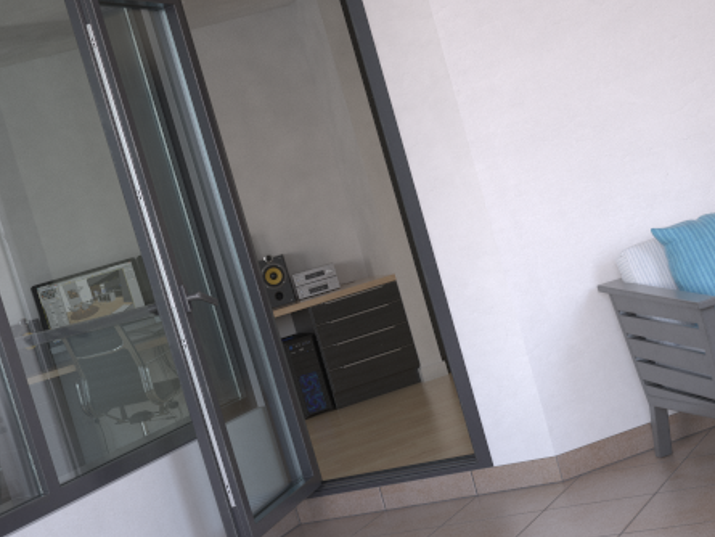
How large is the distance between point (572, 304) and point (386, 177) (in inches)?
173

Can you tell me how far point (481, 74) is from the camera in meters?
5.12

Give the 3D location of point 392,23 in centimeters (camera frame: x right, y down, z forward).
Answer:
(13, -87, 515)

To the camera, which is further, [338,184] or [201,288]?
[338,184]

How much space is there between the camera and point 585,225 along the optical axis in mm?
5213

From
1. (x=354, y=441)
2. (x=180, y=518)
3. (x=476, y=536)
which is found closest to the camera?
(x=476, y=536)

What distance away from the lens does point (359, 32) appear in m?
5.21

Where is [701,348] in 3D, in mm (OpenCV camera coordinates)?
(1084, 252, 4489)

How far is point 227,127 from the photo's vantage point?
9.79m

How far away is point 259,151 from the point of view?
9843 mm

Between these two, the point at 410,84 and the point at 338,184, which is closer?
the point at 410,84

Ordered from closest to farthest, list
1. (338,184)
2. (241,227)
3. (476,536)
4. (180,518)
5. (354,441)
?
(476,536) → (180,518) → (241,227) → (354,441) → (338,184)

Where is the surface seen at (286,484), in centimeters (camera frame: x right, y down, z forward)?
(-27, 83, 542)

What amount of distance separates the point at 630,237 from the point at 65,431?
2.15 m

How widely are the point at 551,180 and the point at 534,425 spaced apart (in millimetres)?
887

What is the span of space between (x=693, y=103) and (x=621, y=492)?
1.53 m

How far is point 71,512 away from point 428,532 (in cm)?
125

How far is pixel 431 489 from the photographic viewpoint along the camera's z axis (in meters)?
5.40

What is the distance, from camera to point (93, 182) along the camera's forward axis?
5174 millimetres

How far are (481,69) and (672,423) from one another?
1485 millimetres

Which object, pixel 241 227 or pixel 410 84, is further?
pixel 241 227

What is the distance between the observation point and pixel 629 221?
207 inches

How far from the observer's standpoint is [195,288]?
5122mm
